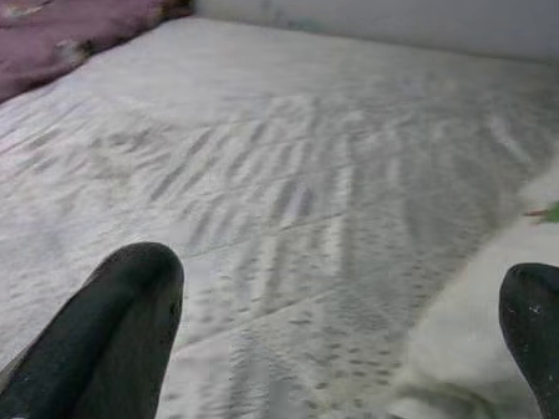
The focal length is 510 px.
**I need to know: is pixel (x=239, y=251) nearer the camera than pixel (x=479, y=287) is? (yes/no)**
No

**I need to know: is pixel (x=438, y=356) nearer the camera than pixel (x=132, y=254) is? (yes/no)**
No

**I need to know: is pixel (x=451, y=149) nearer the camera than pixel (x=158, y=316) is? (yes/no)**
No

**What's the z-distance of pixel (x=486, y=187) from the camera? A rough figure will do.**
26 in

